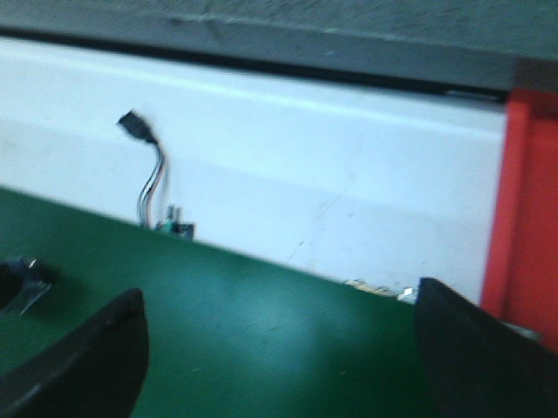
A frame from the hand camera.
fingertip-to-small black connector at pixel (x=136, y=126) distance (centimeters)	32
